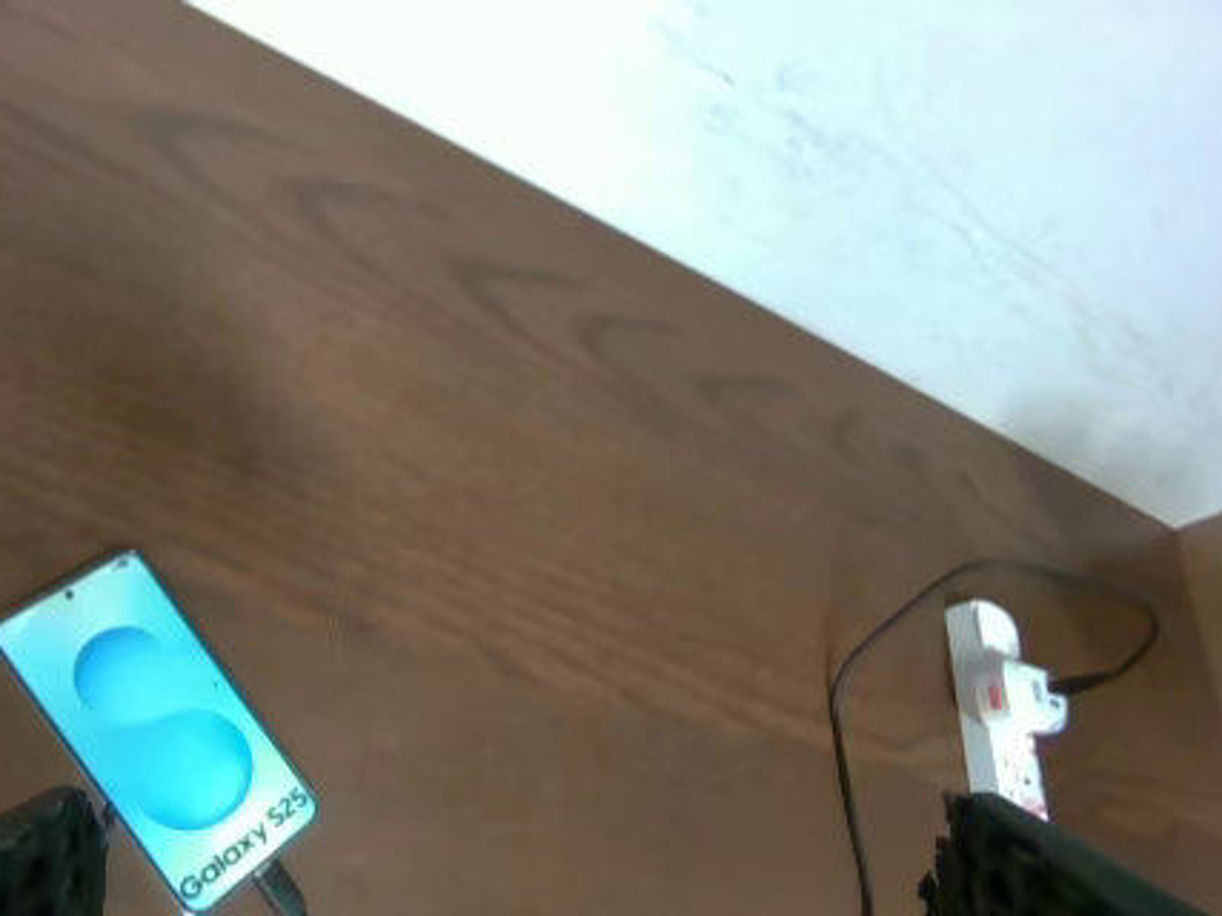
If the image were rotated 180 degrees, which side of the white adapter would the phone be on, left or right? Right
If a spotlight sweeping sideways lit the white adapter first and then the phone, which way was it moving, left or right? Left
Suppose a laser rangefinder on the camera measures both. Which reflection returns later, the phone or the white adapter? The white adapter
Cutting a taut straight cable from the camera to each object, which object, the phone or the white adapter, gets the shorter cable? The phone
